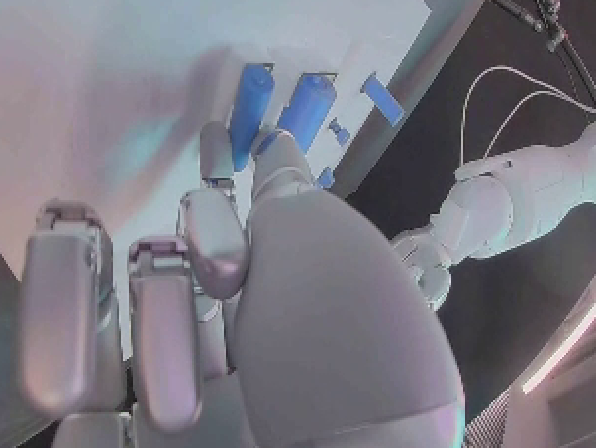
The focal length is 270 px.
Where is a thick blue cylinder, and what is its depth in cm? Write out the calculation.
Position in the image: (313, 98)
Endpoints: (291, 101), (324, 119)
Size in pixels = √((324 - 291)² + (119 - 101)²) = 38 px
Physical size ≈ 2.1 cm
Depth = focal length · physical size / size in pixels = 270 · 2.1 / 38 = 14.9 cm
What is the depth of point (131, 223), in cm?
14.1
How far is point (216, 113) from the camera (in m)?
0.133
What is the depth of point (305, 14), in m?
0.127
